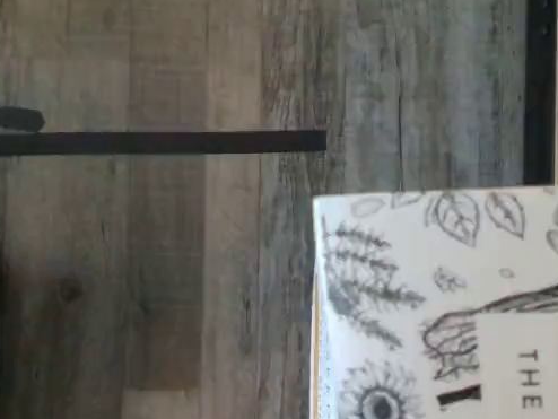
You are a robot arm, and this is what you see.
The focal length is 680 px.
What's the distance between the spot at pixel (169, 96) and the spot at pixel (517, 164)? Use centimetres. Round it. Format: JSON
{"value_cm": 30}
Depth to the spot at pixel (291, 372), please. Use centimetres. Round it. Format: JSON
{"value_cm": 57}
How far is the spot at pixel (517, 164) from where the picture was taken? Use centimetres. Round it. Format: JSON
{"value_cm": 57}
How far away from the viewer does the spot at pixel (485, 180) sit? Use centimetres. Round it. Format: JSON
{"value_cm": 57}
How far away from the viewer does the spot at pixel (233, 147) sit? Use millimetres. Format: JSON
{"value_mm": 583}
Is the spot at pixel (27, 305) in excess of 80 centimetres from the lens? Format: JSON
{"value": false}
